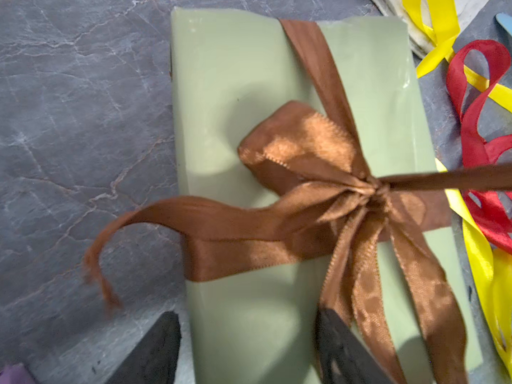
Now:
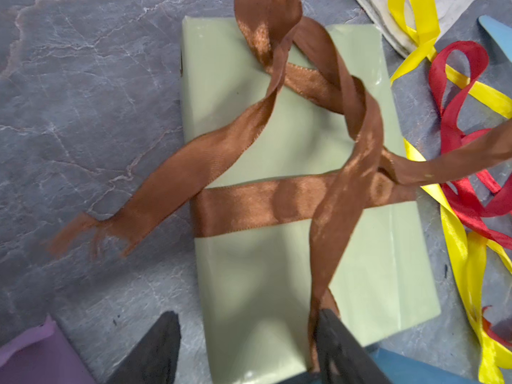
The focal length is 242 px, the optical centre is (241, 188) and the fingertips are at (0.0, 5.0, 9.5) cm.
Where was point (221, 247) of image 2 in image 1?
[217, 292]
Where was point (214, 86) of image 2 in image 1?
[214, 89]
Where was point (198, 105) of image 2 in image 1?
[194, 113]
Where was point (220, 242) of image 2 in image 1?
[216, 286]
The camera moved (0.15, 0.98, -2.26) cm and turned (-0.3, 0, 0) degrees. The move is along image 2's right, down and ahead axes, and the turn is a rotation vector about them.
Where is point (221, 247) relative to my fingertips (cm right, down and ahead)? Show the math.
Same point in image 1: (217, 292)
Lens distortion: small
Without the rotation = (217, 292) rotated by (0.3, 0, 0) degrees = (217, 291)
Shift in y = 291 - 247 = 44 px
Pixels from centre = 291 - 188 = 103 px
Depth = (focal length * move down - pixels from centre * move ahead) / shift = (242 * 0.98 - 103 * (-2.26)) / 44 = (237.16 - (-232.78)) / 44 = 469.94 / 44 = 10.7 cm
Right of the camera = (x - centre x) * depth / focal length = (221 - 241) * 10.7 / 242 = -0.9 cm
Down from the camera = (y - centre y) * depth / focal length = (247 - 188) * 10.7 / 242 = 2.6 cm
Offset = (right, down, depth) - fingertips = (-0.9, 2.6, 10.7) - (0.0, 5.0, 9.5) = (-0.9, -2.4, 1.2) cm
Is that point where the fingertips would close? no
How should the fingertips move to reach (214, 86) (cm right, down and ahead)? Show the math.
Same point in image 1: (214, 89)
Lens distortion: small
Without the rotation = (214, 89) rotated by (0.3, 0, 0) degrees = (214, 88)
Shift in y = 88 - 86 = 2 px, too small to triangulate
Depth by eye ≈ 12.1 cm
Right of the camera ≈ -1.4 cm
Down from the camera ≈ -4.8 cm
Offset = (right, down, depth) - fingertips = (-1.4, -4.8, 12.1) - (0.0, 5.0, 9.5) = (-1.4, -9.8, 2.6) cm
Is that point where the fingertips would close? no
